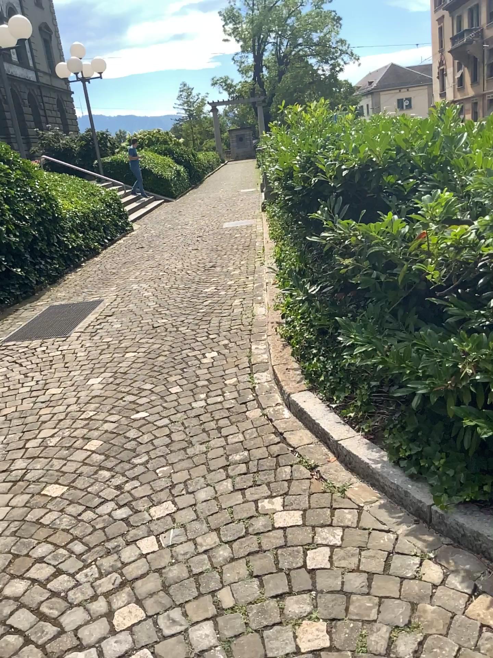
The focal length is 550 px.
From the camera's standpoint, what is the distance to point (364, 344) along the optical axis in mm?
2359

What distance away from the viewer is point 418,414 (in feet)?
7.36

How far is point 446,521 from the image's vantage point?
6.50 ft

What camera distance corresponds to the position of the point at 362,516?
82.4 inches

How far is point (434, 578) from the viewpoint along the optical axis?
1.74 meters

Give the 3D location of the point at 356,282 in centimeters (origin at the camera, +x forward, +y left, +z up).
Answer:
(270, -55, 19)

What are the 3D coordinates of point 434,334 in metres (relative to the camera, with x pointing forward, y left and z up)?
(2.08, -0.72, -0.05)

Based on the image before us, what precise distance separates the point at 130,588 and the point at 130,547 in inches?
9.0

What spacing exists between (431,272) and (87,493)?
70.8 inches

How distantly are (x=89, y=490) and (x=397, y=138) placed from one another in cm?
217

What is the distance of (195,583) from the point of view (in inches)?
74.7

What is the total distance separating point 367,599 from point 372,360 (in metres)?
0.96

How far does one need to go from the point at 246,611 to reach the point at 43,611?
2.32 feet

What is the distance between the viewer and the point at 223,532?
7.04 feet

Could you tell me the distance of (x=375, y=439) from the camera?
2.47m

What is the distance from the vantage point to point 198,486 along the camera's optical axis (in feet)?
8.11

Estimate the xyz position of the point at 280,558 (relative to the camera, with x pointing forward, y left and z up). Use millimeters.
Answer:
(1953, -123, -843)
